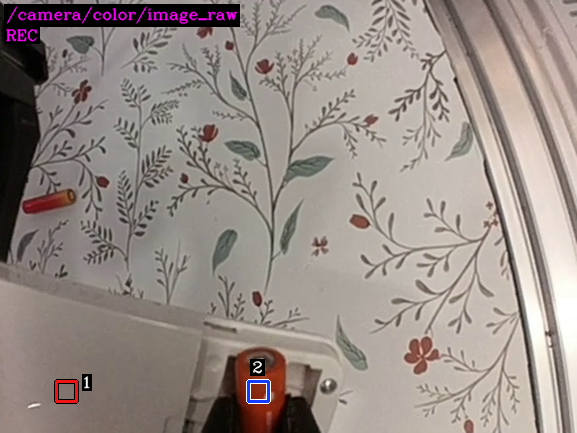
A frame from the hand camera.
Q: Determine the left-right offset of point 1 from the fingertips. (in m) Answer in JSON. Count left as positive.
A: {"left_m": 0.042}
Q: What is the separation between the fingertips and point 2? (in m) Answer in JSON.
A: {"estimate_m": 0.017}
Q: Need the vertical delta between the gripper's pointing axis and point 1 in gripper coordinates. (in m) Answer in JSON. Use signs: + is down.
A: {"down_m": -0.011}
